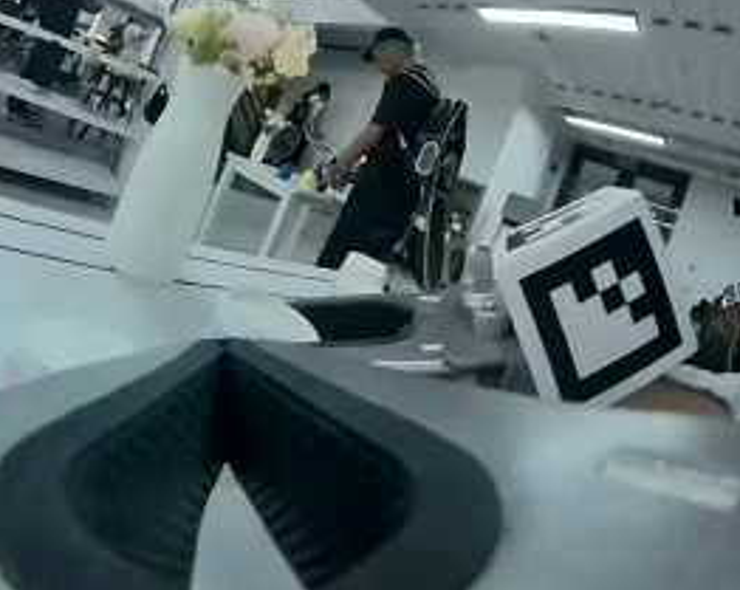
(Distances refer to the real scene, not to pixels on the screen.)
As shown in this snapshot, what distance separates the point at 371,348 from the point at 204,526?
0.133 meters

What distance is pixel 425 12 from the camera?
4.163m

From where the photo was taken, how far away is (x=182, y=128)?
0.364m

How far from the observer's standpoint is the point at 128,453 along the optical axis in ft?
0.263

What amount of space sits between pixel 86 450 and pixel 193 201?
380 millimetres

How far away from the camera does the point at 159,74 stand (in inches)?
94.05

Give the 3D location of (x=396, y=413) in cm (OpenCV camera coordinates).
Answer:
(0.6, 2.4, 9.4)

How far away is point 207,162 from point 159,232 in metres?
0.090

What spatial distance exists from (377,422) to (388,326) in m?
0.164

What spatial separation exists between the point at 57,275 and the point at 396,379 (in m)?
0.359

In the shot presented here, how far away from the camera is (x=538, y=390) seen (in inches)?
6.60

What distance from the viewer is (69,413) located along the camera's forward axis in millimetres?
74

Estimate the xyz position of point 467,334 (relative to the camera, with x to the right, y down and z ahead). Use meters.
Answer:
(0.041, 0.017, 0.195)

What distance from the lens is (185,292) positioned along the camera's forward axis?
1.454 feet

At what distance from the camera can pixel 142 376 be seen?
89 millimetres

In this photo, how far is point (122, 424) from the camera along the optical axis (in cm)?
7.8

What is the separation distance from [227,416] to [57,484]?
0.050m

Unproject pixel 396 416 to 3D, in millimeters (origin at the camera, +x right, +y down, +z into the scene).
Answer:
(6, 24, 93)
